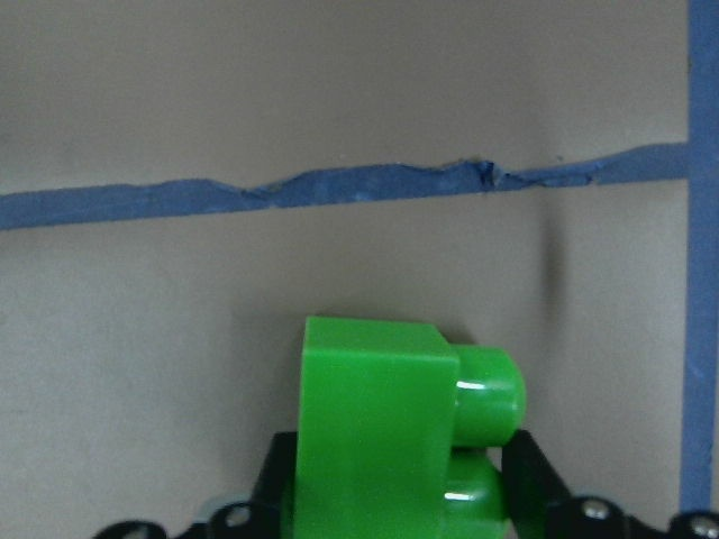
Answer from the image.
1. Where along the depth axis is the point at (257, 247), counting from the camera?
6.0 inches.
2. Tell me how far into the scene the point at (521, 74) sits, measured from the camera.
5.7 inches.
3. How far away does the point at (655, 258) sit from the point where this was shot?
6.0 inches.
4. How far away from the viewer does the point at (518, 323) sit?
6.1 inches.
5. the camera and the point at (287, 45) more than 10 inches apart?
No.
